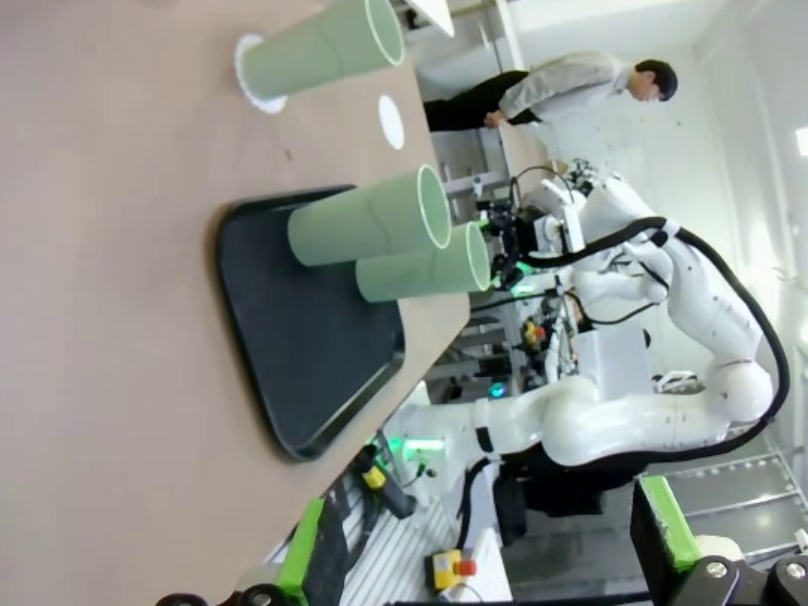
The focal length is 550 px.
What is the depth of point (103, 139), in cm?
33.8
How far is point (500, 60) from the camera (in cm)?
360.8
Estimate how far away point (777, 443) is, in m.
3.931
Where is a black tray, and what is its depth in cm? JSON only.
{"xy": [319, 346], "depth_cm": 59.1}
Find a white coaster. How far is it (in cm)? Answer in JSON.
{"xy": [389, 117], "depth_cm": 91.1}
